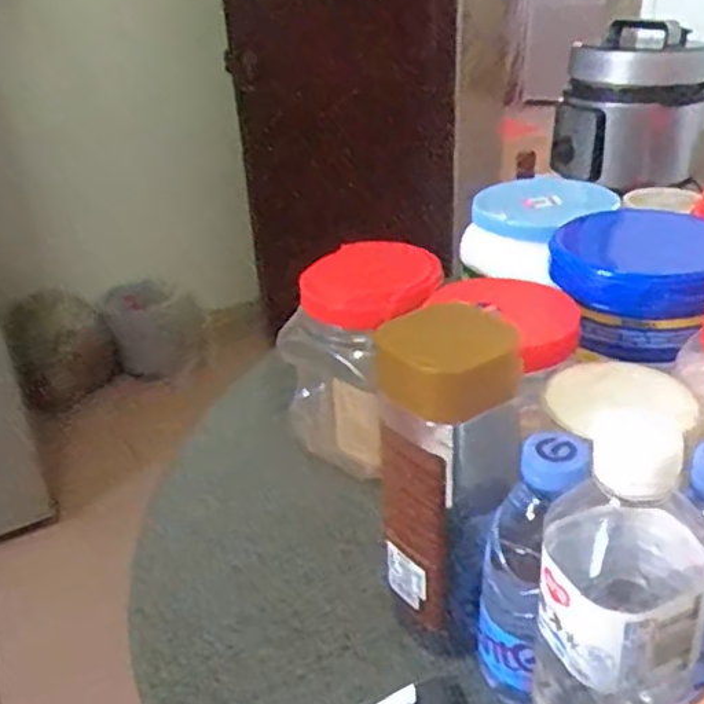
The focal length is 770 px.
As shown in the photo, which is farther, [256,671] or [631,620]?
[256,671]

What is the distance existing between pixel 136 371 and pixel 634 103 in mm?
1492

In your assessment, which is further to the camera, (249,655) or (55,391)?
(55,391)

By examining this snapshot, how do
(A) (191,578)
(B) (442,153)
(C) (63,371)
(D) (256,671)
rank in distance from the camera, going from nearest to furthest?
(D) (256,671)
(A) (191,578)
(C) (63,371)
(B) (442,153)

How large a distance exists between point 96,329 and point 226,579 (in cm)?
144.5

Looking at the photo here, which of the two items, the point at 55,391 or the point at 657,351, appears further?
the point at 55,391

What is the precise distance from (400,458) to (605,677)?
0.145m

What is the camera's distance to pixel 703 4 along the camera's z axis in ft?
4.984

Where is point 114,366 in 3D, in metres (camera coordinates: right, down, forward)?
(-0.625, 0.038, 2.040)

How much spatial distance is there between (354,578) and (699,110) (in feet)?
3.881

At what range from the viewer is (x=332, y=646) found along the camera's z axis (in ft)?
1.566

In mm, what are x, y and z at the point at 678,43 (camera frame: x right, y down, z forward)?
(567, -536, 1342)

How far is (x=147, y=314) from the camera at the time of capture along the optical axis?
1.956m

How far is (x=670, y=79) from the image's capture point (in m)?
1.385

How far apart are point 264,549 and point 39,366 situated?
5.395 feet

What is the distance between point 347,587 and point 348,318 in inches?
7.23

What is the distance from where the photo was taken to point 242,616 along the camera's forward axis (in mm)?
506

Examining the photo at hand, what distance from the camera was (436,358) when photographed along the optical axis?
37.5cm

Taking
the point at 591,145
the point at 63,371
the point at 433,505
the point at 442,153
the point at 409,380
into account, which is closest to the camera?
the point at 409,380

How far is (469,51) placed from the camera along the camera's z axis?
2.375m

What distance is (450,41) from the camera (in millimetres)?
2405

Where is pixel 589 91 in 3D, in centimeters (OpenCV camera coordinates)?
(43.4, -47.6, 141.3)

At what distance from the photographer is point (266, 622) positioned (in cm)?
49.9
